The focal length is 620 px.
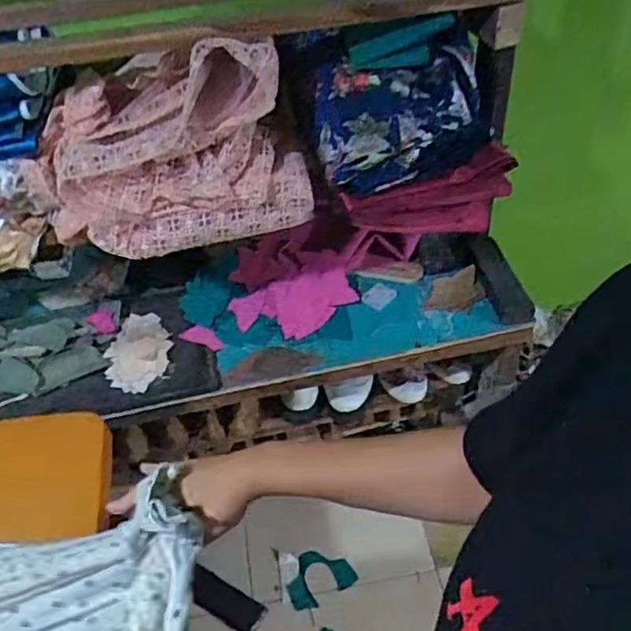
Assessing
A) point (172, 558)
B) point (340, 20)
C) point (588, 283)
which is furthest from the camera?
point (588, 283)

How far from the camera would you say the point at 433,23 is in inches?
28.37

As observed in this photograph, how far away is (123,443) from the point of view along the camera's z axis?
1117mm

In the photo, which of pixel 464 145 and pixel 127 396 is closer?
pixel 464 145

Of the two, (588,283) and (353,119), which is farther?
(588,283)

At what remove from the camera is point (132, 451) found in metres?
1.13

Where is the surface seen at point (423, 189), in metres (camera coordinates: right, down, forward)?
(0.138, -0.161, 0.793)

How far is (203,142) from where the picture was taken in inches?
29.66

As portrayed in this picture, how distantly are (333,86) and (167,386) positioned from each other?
1.628 feet

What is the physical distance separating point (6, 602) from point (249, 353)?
1.709 ft

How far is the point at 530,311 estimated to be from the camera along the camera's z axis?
978 millimetres

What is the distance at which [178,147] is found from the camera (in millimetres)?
737

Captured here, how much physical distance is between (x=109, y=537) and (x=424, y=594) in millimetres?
939

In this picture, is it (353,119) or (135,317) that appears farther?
(135,317)

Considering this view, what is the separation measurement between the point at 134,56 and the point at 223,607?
1075 millimetres

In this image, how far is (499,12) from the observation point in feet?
2.45

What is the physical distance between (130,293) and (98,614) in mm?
663

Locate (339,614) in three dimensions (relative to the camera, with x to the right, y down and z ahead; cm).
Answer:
(5.0, 63.0, 130.6)

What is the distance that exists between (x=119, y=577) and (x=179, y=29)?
0.56m

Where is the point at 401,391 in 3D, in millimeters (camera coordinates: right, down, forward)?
(161, 142, 1161)

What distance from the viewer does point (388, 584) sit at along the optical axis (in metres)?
1.34

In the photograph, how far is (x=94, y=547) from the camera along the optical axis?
56.1cm

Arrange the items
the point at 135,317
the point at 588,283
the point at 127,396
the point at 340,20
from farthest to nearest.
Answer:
the point at 588,283 → the point at 135,317 → the point at 127,396 → the point at 340,20
